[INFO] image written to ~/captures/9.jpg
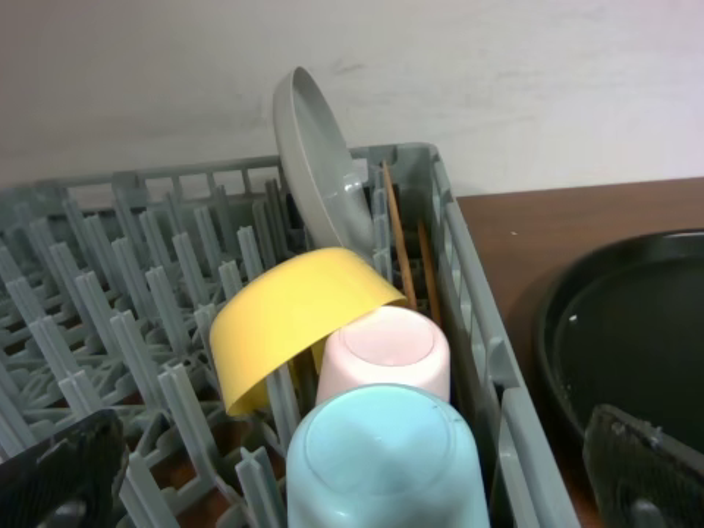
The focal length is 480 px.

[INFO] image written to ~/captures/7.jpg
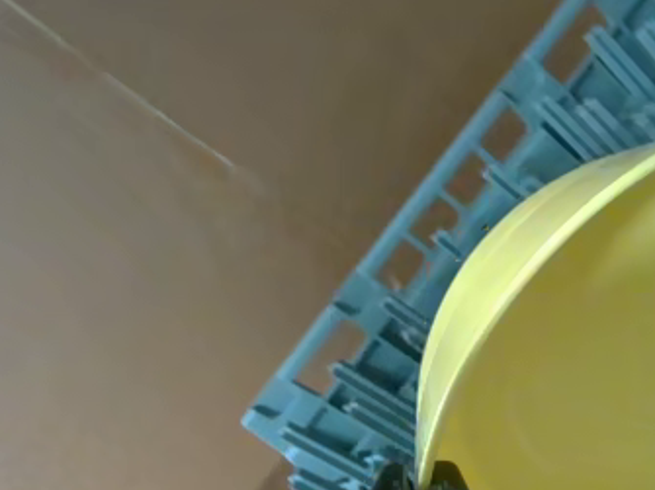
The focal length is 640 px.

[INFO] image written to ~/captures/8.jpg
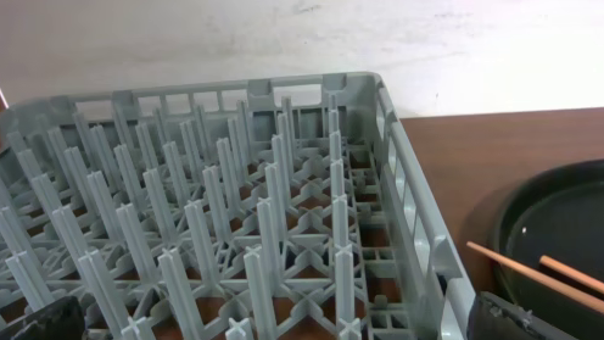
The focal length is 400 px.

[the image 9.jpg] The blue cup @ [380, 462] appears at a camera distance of 126 millimetres.
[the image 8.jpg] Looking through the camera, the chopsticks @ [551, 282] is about 285 millimetres away.
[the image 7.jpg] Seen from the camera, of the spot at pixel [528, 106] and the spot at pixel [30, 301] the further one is the spot at pixel [30, 301].
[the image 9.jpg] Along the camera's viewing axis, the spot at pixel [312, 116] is 415 millimetres out.
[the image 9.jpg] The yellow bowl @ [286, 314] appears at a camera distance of 224 millimetres.
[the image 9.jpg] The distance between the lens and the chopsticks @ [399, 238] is 451 millimetres.
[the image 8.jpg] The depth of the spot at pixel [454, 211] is 404 millimetres.
